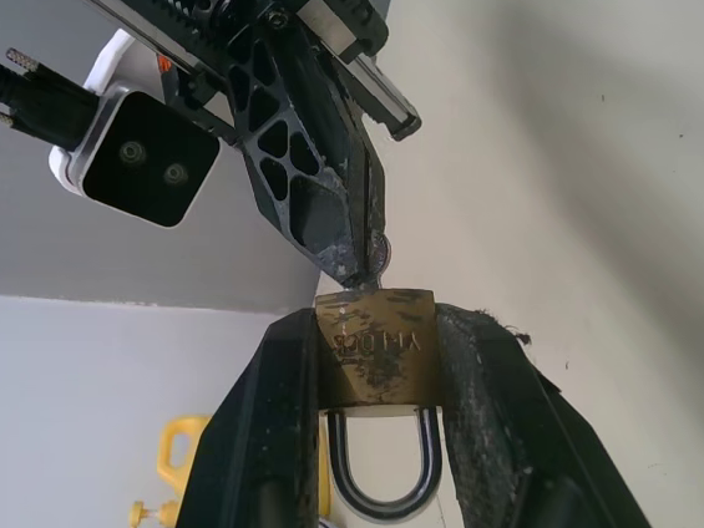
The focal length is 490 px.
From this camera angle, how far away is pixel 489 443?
0.068m

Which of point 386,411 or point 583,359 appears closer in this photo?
point 386,411

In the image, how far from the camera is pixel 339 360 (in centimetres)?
9.0

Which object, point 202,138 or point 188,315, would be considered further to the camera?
point 188,315

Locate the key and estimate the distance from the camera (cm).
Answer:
(379, 252), 10.6 cm

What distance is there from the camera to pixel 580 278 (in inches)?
8.50

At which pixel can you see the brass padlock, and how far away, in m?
(376,354), 0.089 m

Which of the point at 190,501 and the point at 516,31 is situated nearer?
the point at 190,501

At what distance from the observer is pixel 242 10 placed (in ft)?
0.403

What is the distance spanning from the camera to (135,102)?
0.150 meters

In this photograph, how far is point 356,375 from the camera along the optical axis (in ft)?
0.289

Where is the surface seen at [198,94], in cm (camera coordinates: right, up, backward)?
(-4.4, 4.9, -14.1)

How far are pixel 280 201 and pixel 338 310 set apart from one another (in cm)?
3.1

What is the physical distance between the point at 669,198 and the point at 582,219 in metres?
0.043

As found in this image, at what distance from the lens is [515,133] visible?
0.897ft

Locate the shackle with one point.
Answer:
(379,476)

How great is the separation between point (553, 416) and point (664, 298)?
13.8 centimetres

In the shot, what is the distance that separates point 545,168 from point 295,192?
179 mm

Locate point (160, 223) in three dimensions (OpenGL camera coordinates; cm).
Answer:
(-6.8, 1.4, -17.3)

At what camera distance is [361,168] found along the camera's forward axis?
0.346ft
